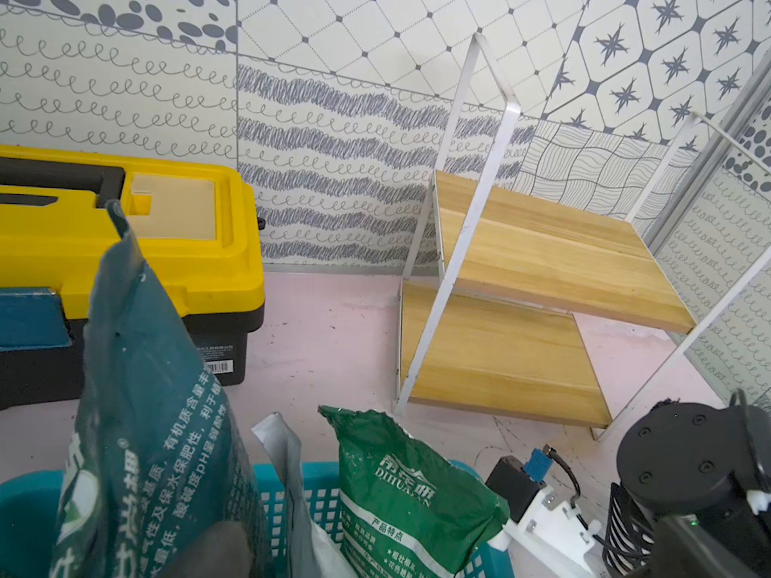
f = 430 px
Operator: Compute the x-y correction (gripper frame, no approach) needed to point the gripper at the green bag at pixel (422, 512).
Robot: Left 1.6 cm, then down 11.7 cm
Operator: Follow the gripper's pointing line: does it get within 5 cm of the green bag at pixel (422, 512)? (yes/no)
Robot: No
